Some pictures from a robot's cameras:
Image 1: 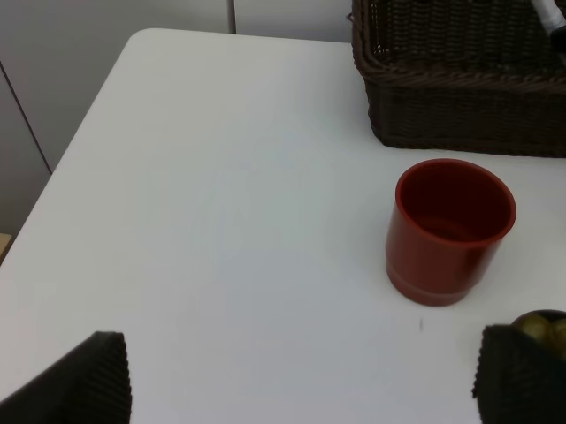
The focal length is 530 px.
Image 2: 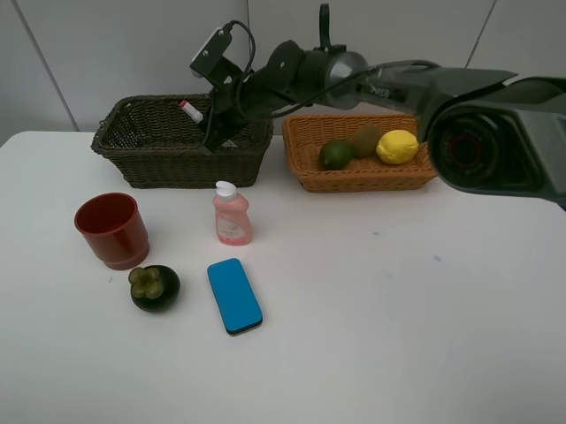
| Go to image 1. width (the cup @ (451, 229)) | 7.4 centimetres |
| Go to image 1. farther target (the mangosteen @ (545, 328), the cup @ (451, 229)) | The cup |
